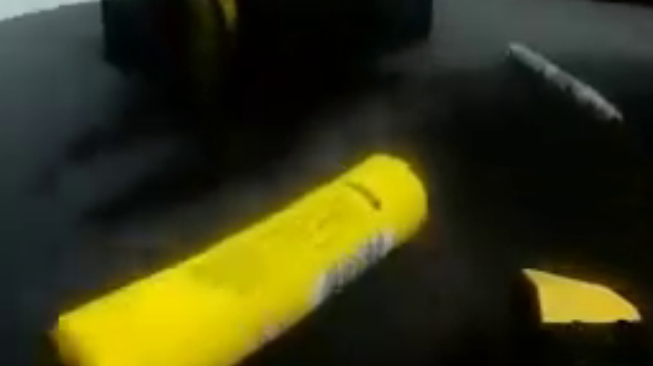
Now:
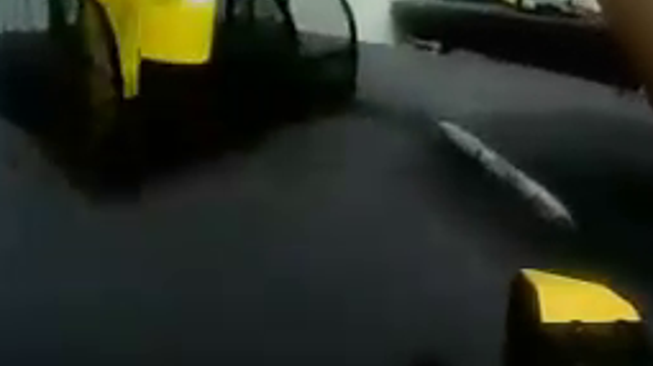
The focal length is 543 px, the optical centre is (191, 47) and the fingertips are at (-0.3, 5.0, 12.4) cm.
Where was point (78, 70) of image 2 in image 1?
[183, 27]
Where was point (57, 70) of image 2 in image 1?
[162, 29]
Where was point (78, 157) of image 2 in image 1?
[184, 110]
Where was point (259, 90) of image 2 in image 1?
[341, 33]
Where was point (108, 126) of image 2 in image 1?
[212, 78]
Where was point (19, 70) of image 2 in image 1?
[129, 31]
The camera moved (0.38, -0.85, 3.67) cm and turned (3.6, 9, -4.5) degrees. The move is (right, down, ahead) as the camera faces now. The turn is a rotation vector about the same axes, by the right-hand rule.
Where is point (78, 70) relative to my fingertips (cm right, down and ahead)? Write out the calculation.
Match in image 1: (183, 27)
Lens distortion: too large to triangulate
Estimated depth ≈ 27.7 cm
Right of the camera = (x - centre x) * depth / focal length = (78 - 191) * 27.7 / 543 = -5.8 cm
Down from the camera = (y - centre y) * depth / focal length = (70 - 47) * 27.7 / 543 = 1.2 cm
From the fingertips = (right, down, depth) - fingertips = (-5.8, 1.2, 27.7) - (-0.3, 5.0, 12.4) = (-5.5, -3.8, 15.3) cm
Would the fingertips close on that exact spot? no
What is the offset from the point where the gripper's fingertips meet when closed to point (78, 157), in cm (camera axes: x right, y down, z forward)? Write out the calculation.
Match in image 1: (184, 110)
Lens distortion: too large to triangulate
Estimated depth ≈ 27.1 cm
Right of the camera ≈ -5.8 cm
Down from the camera ≈ 5.7 cm
From the fingertips = (right, down, depth) - fingertips = (-5.8, 5.7, 27.1) - (-0.3, 5.0, 12.4) = (-5.5, 0.7, 14.7) cm
Would the fingertips close on that exact spot? no
